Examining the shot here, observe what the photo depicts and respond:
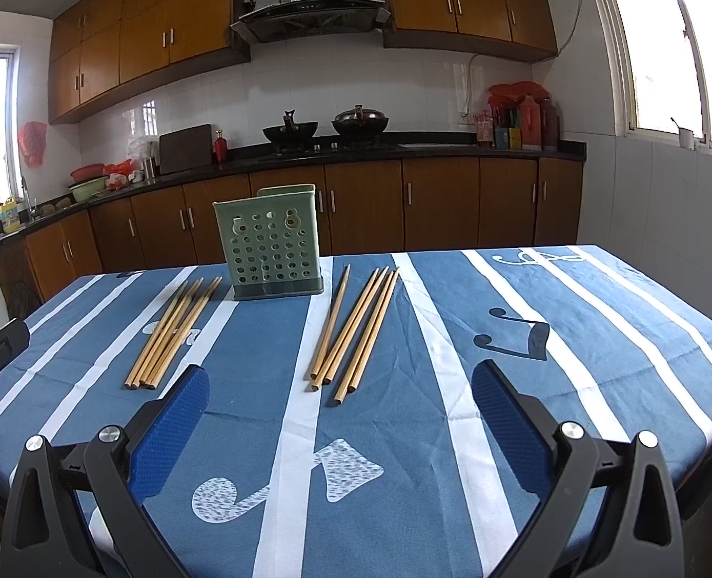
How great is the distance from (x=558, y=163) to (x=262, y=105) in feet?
6.08

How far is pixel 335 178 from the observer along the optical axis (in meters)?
1.44

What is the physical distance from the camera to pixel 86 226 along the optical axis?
1389mm

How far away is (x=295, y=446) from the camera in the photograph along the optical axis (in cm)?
21.3

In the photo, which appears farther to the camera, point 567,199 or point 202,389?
point 567,199

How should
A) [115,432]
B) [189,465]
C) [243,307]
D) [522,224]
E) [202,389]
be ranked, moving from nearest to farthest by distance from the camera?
[115,432], [202,389], [189,465], [243,307], [522,224]

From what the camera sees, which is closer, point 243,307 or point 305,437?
point 305,437

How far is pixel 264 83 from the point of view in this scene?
1667mm

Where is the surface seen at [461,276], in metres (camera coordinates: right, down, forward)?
(0.160, -0.018, 0.462)

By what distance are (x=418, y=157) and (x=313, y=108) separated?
0.84 m

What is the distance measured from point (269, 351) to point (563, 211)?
188.0 cm

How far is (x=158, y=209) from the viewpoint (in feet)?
4.72

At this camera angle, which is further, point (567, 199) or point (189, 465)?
point (567, 199)

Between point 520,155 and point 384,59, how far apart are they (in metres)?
1.05

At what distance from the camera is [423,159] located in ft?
4.66

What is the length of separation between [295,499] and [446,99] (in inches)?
86.79

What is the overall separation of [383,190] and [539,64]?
1.60 m

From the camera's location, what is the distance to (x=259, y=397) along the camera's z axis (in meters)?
0.26

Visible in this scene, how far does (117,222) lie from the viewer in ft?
4.73

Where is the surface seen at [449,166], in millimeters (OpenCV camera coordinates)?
(469, -600, 1436)

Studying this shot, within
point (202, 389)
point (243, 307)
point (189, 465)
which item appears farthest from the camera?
point (243, 307)

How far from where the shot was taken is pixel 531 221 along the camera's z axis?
157.3cm

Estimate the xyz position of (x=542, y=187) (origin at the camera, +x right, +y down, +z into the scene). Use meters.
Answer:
(1.048, -0.551, 1.480)
